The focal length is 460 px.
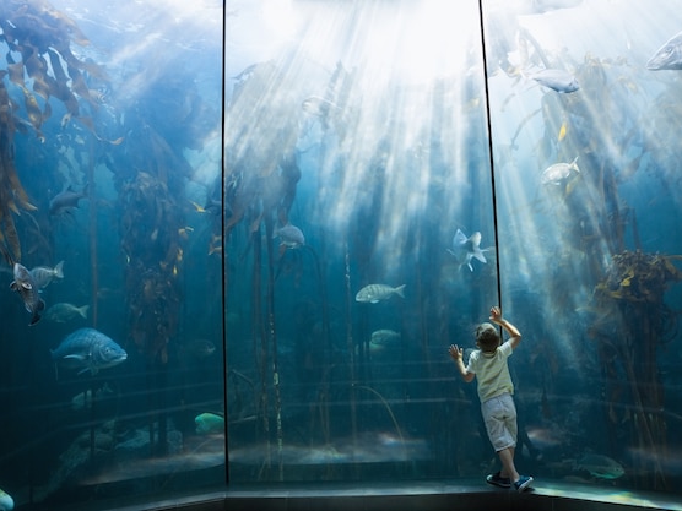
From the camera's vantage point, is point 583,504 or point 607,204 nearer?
point 583,504

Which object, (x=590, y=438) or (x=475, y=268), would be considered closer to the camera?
(x=590, y=438)

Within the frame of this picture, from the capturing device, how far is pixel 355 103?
7.79 m

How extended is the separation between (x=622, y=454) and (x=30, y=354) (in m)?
7.84

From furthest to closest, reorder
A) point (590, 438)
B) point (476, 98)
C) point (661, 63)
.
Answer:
1. point (476, 98)
2. point (590, 438)
3. point (661, 63)

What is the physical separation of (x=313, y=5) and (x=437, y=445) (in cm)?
706

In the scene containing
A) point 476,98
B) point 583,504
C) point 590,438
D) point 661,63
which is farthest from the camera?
point 476,98

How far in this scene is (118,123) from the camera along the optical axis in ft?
21.6

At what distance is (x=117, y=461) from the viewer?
5519 millimetres

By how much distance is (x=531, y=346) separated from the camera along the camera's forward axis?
22.2 feet

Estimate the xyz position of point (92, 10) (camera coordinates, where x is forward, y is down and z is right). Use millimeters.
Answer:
(6149, -3220, -3256)

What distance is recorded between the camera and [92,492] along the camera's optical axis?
205 inches

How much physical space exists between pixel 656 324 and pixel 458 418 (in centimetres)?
291

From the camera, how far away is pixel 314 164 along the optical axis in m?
8.20

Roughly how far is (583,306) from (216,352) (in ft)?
16.7

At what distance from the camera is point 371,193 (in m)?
8.67

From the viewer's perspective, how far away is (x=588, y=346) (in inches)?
230

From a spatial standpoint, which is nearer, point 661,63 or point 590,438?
point 661,63

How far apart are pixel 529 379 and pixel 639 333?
1510mm

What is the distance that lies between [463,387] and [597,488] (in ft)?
10.8

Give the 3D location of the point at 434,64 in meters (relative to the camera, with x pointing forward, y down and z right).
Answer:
(7.61, -3.17, 1.56)

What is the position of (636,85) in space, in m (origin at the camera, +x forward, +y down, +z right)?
(6.25, -2.35, 4.06)

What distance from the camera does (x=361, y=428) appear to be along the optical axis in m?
6.64
